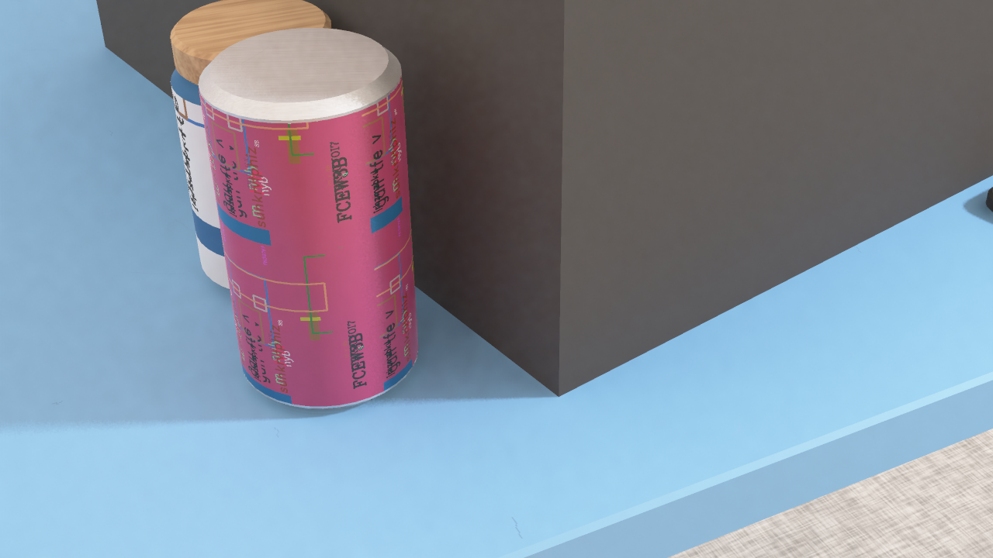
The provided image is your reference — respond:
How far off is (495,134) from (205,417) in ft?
0.475

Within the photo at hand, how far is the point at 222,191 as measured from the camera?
43.2 cm

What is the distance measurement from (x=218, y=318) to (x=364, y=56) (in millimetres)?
142

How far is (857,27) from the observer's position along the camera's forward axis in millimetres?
489

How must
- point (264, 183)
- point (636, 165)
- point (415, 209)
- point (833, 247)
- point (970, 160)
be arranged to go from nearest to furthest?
point (264, 183) → point (636, 165) → point (415, 209) → point (833, 247) → point (970, 160)

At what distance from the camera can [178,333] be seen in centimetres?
51.2

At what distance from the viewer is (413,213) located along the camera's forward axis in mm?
516

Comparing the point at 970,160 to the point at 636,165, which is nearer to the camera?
the point at 636,165

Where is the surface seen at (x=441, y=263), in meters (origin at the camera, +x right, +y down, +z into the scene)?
(-0.021, -0.006, 0.512)

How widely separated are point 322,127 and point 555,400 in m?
0.136

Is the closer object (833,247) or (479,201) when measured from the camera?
(479,201)

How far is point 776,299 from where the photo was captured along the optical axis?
0.525m

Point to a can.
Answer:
(314, 213)

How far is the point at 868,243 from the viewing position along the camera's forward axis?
1.832ft

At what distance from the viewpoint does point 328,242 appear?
42.9 cm

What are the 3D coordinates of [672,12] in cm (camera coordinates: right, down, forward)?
(5.7, -8.6, 42.3)

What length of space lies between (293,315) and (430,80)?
9.8cm

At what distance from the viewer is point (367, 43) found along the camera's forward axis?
44.0 cm
